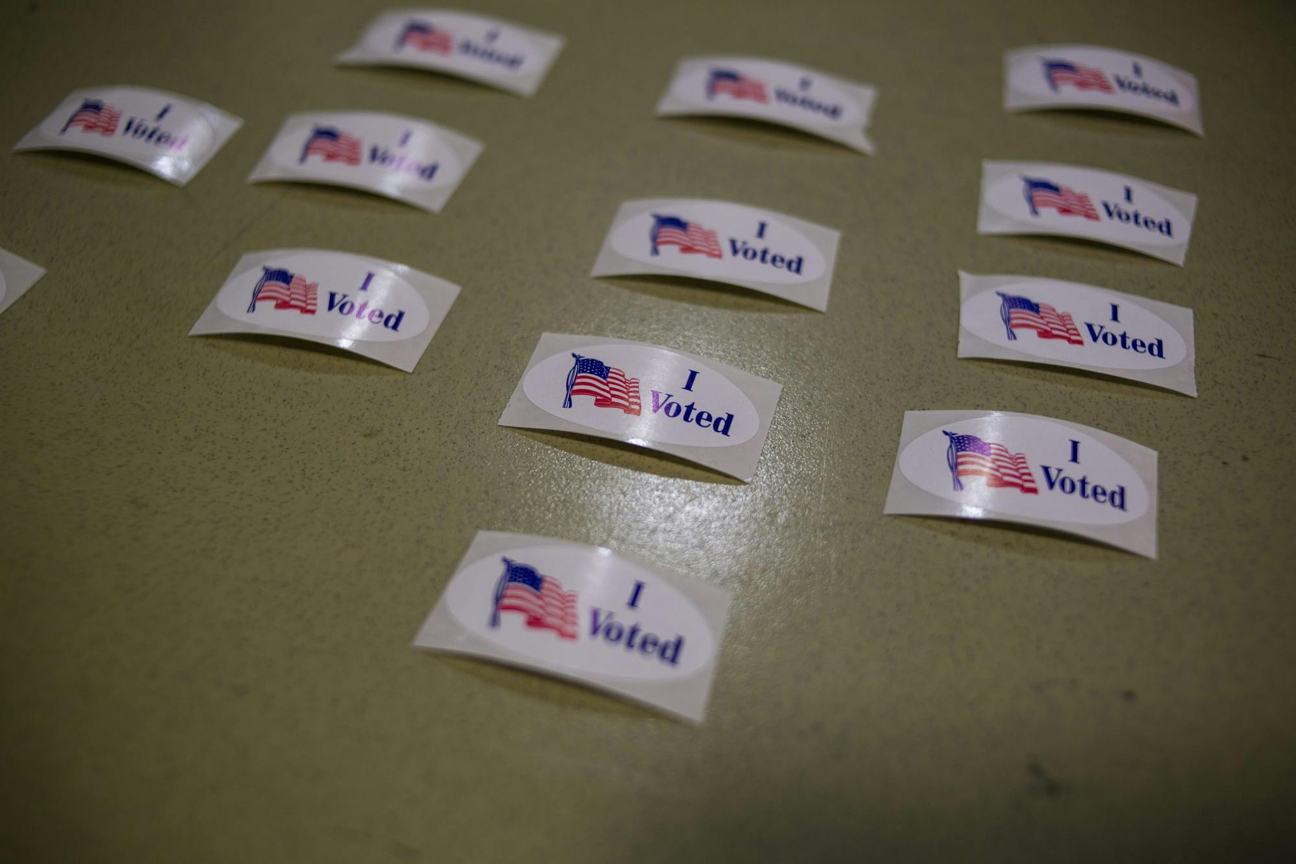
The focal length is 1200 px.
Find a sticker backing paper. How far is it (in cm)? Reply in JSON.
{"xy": [582, 619], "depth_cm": 21.6}
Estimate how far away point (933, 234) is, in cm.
28.7
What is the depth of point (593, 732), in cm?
20.8
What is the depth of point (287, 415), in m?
0.249
